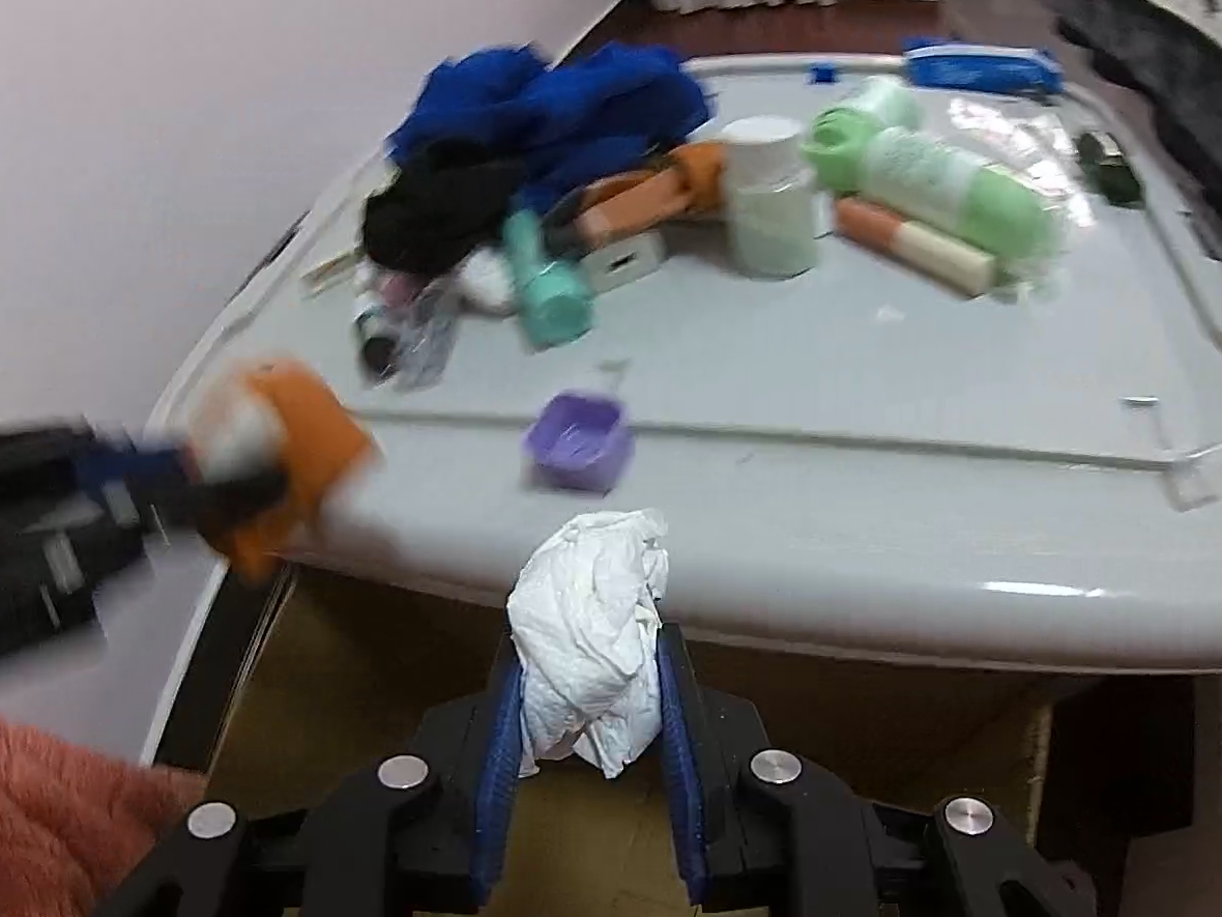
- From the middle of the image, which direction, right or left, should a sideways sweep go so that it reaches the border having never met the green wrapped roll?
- Left
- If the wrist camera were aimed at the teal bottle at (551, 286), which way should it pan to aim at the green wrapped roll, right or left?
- Right
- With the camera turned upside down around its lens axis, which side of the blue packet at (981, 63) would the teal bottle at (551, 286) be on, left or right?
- Right
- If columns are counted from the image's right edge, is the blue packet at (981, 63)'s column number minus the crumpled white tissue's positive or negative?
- Negative
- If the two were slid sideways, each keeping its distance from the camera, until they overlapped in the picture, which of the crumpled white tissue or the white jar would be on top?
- The crumpled white tissue
